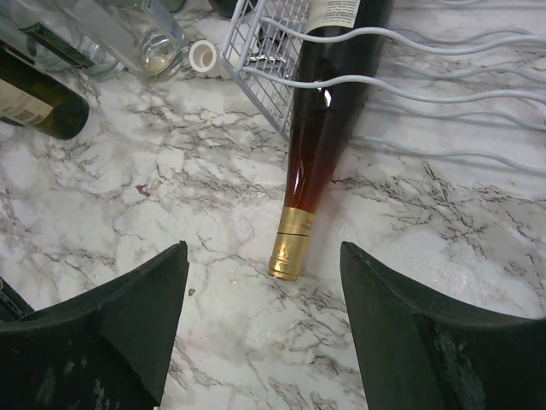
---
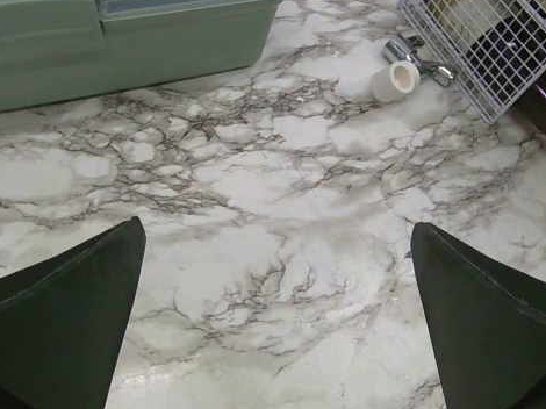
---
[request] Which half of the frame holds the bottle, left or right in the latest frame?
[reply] right
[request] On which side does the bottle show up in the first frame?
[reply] left
